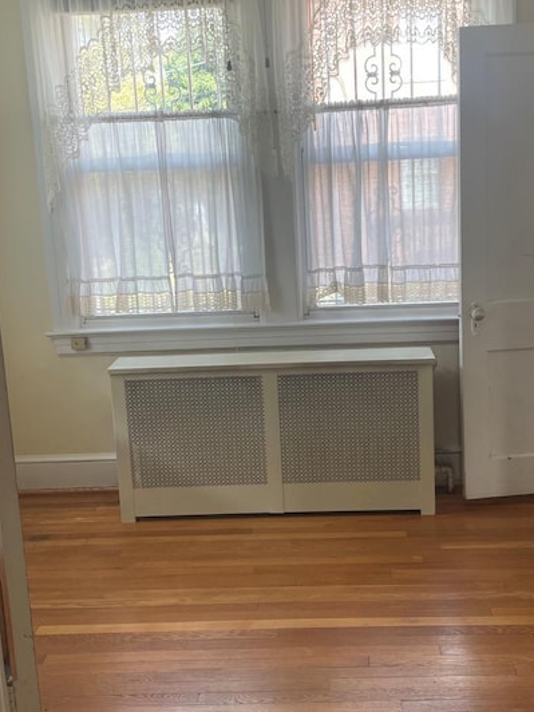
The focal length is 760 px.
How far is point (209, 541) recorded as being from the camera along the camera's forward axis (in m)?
3.51

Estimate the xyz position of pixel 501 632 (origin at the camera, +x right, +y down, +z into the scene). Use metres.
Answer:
(0.81, 0.95, 2.64)

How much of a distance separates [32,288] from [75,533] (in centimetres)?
125

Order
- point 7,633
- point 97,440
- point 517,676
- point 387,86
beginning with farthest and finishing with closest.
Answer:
point 97,440 > point 387,86 > point 517,676 > point 7,633

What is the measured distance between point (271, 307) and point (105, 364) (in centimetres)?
93

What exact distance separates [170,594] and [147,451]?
821mm

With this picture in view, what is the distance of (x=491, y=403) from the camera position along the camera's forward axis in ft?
11.5

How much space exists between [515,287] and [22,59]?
8.48ft

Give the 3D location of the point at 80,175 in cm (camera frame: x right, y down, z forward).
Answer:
(-91, -89, 376)

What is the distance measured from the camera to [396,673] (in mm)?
2468

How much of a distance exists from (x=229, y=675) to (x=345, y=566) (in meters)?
0.80

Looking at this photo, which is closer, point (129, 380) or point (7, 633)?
point (7, 633)

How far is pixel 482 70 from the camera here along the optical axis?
3.19 m

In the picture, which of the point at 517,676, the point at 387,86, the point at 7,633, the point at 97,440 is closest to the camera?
the point at 7,633

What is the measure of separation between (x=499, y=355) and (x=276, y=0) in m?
1.94

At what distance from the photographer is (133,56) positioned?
3582mm

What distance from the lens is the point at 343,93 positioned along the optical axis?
139 inches

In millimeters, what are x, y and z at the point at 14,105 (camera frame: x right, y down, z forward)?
(-1239, -1234, 3763)

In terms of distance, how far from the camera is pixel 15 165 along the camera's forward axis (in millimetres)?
3835

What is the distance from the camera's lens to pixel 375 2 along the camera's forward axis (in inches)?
135

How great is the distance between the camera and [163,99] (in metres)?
3.62

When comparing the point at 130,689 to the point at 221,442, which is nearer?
the point at 130,689

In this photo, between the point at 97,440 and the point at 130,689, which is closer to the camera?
the point at 130,689
